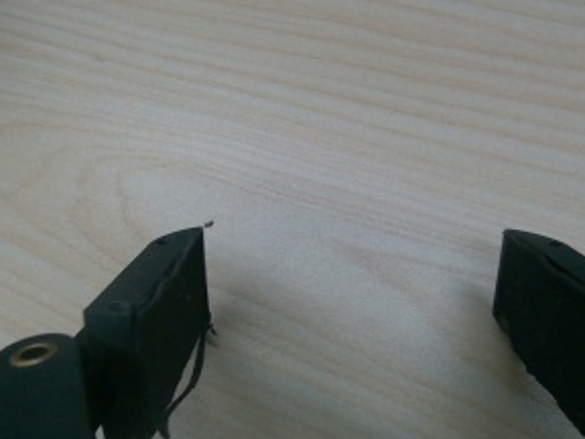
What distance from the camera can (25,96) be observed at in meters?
0.154

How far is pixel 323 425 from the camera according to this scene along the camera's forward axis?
97mm

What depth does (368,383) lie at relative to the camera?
0.100 m

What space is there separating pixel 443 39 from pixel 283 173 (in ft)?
0.255

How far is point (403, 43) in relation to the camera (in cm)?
15.3

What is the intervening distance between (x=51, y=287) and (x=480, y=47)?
153 mm

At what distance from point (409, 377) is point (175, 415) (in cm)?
5.4

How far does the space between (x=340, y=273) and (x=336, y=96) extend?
0.202 feet

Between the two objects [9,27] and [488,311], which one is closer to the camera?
[488,311]

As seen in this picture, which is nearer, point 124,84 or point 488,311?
point 488,311

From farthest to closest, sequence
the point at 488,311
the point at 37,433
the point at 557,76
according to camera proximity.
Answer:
1. the point at 557,76
2. the point at 488,311
3. the point at 37,433

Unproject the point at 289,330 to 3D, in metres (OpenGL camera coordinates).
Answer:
(-0.001, -0.027, -0.108)

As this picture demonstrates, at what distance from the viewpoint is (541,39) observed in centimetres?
14.9

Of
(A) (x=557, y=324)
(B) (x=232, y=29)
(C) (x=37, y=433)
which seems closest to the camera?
(C) (x=37, y=433)

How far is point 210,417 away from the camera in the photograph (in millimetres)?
100

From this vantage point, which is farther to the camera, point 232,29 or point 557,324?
point 232,29

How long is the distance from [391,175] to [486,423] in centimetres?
6.8

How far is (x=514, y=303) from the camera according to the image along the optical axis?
8.0cm

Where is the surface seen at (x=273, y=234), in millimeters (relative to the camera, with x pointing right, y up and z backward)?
(-5, -4, -121)

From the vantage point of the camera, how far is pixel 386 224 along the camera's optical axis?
12.0 centimetres

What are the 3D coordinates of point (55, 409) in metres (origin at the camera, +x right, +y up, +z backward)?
(-0.027, -0.022, -0.051)

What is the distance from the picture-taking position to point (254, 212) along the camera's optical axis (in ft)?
0.409

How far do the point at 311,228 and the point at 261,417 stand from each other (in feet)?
0.161
